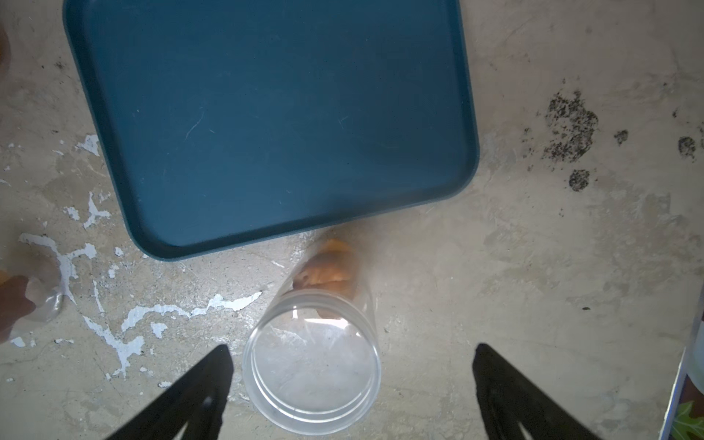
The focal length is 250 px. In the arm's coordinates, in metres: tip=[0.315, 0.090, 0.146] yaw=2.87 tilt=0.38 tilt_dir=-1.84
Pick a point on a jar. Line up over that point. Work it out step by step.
Jar: at (312, 380)
Going straight down, the gripper lands at: (352, 335)
Gap right in the image ~ -0.019 m
Gap up in the image ~ -0.023 m
Image right, in the arm's axes = (cos(yaw), sin(yaw)) = (cos(2.87), sin(2.87)) = (-0.963, 0.268)
Image up, in the arm's axes = (-sin(yaw), cos(yaw)) = (-0.268, -0.963)
Move = gap right * image right + gap up * image up = -0.019 * (-0.963, 0.268) + (-0.023) * (-0.268, -0.963) = (0.024, 0.017) m
Target = tip + move = (0.315, 0.090) + (0.024, 0.017) = (0.339, 0.107) m
Distance to move = sqrt(0.024**2 + 0.017**2) = 0.029 m
Lined up before the move (within 0.02 m)? 0.029 >= 0.02, so no
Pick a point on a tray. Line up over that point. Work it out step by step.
Tray: at (266, 114)
Going straight down, the gripper lands at: (352, 335)
Gap right in the image ~ -0.075 m
Gap up in the image ~ 0.123 m
Image right, in the arm's axes = (cos(yaw), sin(yaw)) = (cos(2.87), sin(2.87)) = (-0.963, 0.268)
Image up, in the arm's axes = (-sin(yaw), cos(yaw)) = (-0.268, -0.963)
Move = gap right * image right + gap up * image up = -0.075 * (-0.963, 0.268) + 0.123 * (-0.268, -0.963) = (0.039, -0.139) m
Target = tip + move = (0.315, 0.090) + (0.039, -0.139) = (0.354, -0.049) m
Distance to move = sqrt(0.039**2 + (-0.139)**2) = 0.144 m
Lined up before the move (within 0.02 m)? 0.144 >= 0.02, so no
